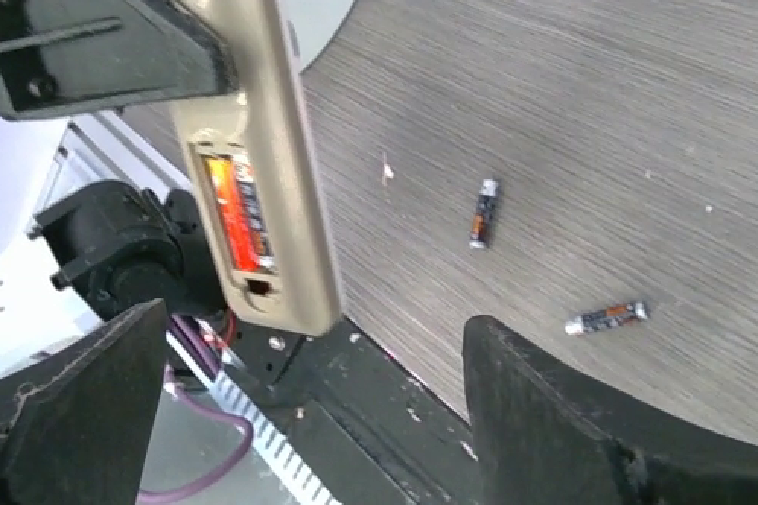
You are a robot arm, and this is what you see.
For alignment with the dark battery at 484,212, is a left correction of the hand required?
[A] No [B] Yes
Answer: [A] No
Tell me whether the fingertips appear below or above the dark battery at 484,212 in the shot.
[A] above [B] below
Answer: [B] below
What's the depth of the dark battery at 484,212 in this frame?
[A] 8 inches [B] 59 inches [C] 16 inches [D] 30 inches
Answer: [C] 16 inches
